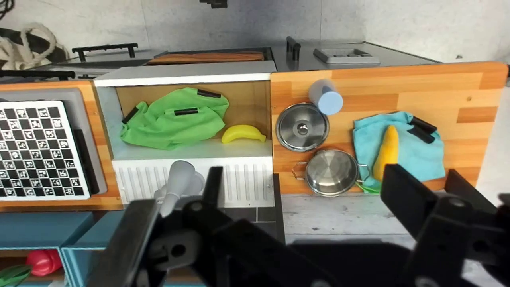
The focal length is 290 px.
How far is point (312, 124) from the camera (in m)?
0.542
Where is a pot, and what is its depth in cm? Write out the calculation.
Location: (332, 173)
Edges: (320, 150), (342, 192)
Apparent span = √((342 − 320)² + (192 − 150)²) = 47 px
Actual span ≈ 9.2 cm
Distance = focal length × actual span / apparent span = 290 × 9.2 / 47 = 56.8 cm
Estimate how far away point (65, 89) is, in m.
0.533
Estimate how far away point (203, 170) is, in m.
0.592
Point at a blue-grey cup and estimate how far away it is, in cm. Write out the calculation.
Location: (326, 99)
Edges: (314, 104), (336, 90)
Apparent span = √((336 − 314)² + (104 − 90)²) = 26 px
Actual span ≈ 4.0 cm
Distance = focal length × actual span / apparent span = 290 × 4.0 / 26 = 44.6 cm
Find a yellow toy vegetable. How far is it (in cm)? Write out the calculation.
Location: (388, 150)
Edges: (379, 180), (396, 131)
Apparent span = √((396 − 379)² + (180 − 131)²) = 52 px
Actual span ≈ 9.3 cm
Distance = focal length × actual span / apparent span = 290 × 9.3 / 52 = 51.9 cm
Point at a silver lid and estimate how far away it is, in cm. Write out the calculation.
Location: (293, 133)
Edges: (276, 136), (327, 119)
Apparent span = √((327 − 276)² + (136 − 119)²) = 54 px
Actual span ≈ 9.9 cm
Distance = focal length × actual span / apparent span = 290 × 9.9 / 54 = 53.2 cm
